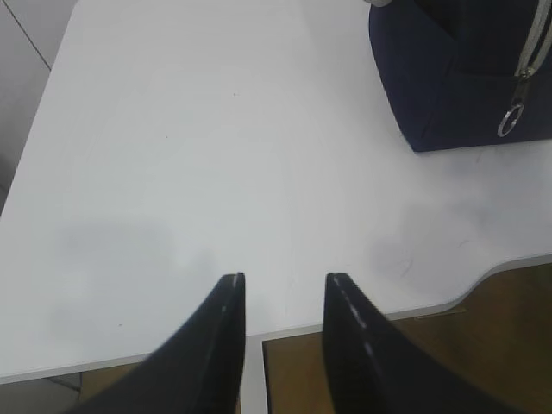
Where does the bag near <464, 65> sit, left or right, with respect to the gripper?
With the gripper as reference, the bag near <464, 65> sits to the right.
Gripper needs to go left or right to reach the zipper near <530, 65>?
In this image, the zipper near <530, 65> sits on the gripper's right.
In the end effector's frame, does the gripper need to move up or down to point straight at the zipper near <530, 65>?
To aim directly at the zipper near <530, 65>, the end effector must shift, in its own frame, up.
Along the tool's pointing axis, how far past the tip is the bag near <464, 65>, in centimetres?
The fingertips would draw level with the bag near <464, 65> after a forward move of 22.6 cm.
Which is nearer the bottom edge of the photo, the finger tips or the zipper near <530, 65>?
The finger tips are closer to the bottom edge than the zipper near <530, 65>.
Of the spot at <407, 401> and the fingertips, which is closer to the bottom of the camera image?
The spot at <407, 401> is nearer the bottom of the camera image than the fingertips.
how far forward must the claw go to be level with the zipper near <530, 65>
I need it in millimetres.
Only counting the approach direction, the zipper near <530, 65> is forward of the fingertip plane by 223 mm.
